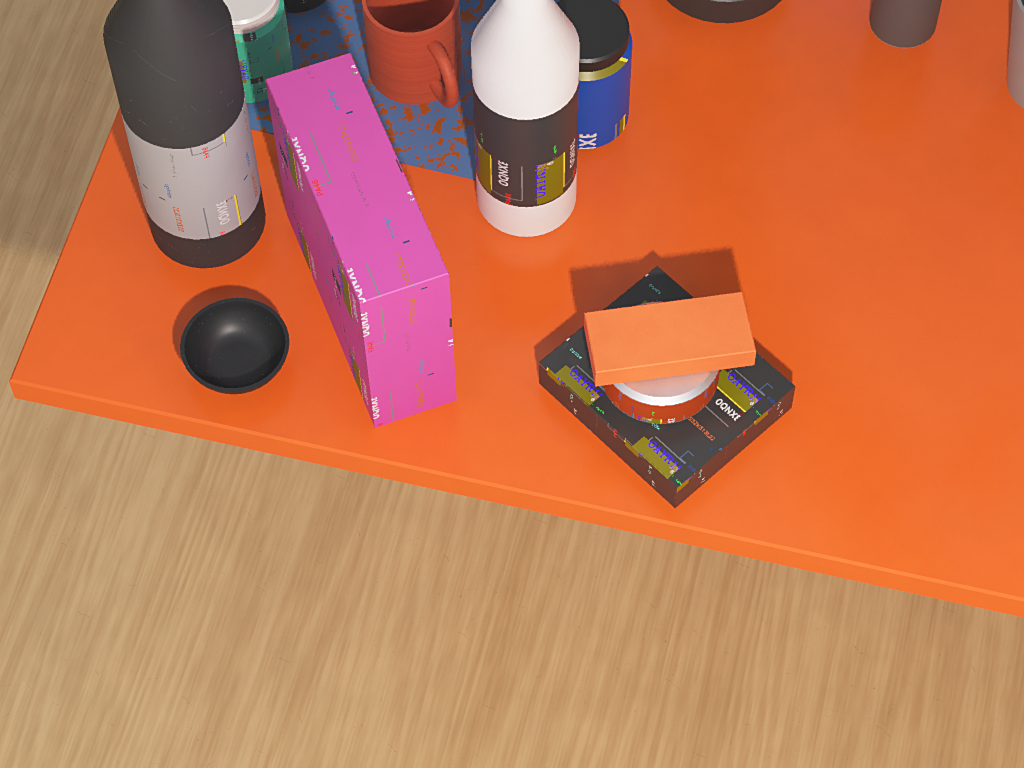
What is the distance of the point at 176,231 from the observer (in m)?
1.81

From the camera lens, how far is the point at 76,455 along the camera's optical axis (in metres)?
2.49

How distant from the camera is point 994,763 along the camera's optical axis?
2.32m

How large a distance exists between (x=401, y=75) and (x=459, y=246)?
145 millimetres

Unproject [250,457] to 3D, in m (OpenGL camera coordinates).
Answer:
(-0.265, -0.074, -2.491)

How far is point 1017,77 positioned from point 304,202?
567 millimetres

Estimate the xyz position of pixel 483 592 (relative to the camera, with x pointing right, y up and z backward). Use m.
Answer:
(-0.028, -0.205, -2.413)

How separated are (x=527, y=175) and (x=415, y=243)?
16.6 cm

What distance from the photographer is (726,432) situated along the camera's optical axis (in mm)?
1738

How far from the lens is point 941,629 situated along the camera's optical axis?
2389 mm

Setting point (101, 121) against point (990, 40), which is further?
point (101, 121)

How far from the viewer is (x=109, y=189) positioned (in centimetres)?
188.7

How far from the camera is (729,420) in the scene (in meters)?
1.74

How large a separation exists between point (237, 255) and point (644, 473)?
35.6cm

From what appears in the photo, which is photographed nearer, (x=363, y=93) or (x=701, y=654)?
(x=363, y=93)

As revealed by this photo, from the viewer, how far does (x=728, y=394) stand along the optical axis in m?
1.75

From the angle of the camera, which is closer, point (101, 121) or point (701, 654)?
point (701, 654)
